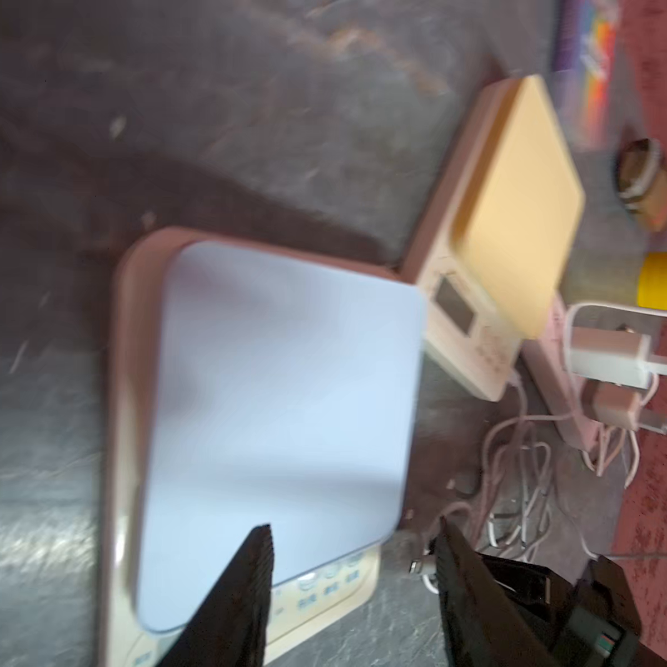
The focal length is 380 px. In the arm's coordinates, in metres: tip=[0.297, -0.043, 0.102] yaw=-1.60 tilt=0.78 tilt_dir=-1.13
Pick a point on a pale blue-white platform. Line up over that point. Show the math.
Pale blue-white platform: at (285, 404)
Going straight down, the gripper lands at: (250, 458)
Error right in the picture ≈ 0.016 m
Error up in the picture ≈ 0.015 m
Picture right, in the arm's axes = (cos(yaw), sin(yaw)) = (cos(-1.60), sin(-1.60)) = (-0.029, -1.000)
Picture up, in the arm's axes = (-sin(yaw), cos(yaw)) = (1.000, -0.029)
Move = error right × picture right + error up × picture up = 0.016 × (-0.029, -1.000) + 0.015 × (1.000, -0.029) = (0.015, -0.016) m
New position = tip + move = (0.297, -0.043) + (0.015, -0.016) = (0.312, -0.059) m
Length of the move = √(0.015² + (-0.016)²) = 0.022 m
Lined up before moving (within 0.02 m)? 0.022 ≥ 0.02, so no
